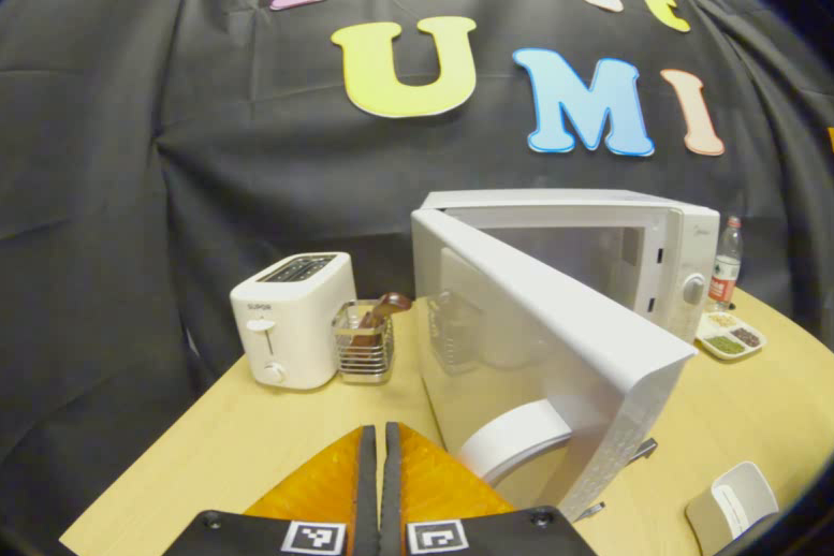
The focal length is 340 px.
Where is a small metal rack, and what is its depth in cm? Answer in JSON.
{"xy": [363, 345], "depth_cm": 50.2}
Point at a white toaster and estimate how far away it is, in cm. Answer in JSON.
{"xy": [292, 296], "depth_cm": 44.7}
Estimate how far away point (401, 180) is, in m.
0.74
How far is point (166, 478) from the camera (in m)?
0.29
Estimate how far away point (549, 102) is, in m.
0.64
